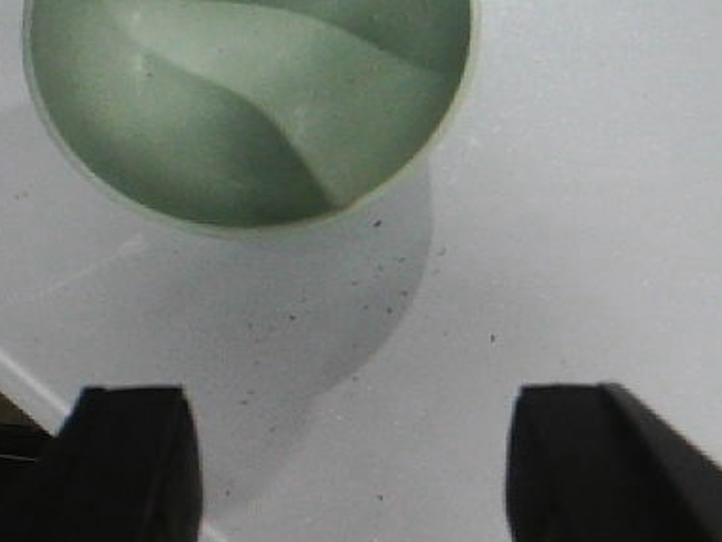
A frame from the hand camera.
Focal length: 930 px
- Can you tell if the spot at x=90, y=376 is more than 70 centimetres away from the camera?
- no
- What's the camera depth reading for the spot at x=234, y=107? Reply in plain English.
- That's 31.5 centimetres.
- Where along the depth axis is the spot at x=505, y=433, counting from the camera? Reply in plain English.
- The depth is 31.1 centimetres.
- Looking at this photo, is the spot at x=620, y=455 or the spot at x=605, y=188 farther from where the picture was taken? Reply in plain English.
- It would be the spot at x=605, y=188.
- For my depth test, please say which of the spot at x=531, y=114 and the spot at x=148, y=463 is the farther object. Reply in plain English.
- The more distant is the spot at x=531, y=114.
